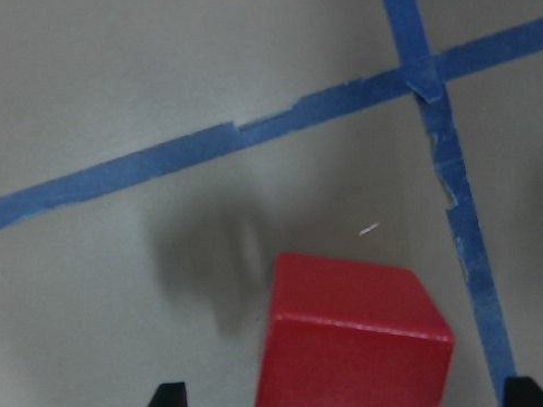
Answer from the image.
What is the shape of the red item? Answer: It is a block with flat faces, resembling a cube.
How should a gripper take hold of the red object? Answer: The gripper should close on two opposite sides of it and then lift it straight up.
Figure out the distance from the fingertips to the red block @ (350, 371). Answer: 0.029 metres.
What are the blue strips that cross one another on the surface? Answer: They are strips of adhesive tape.
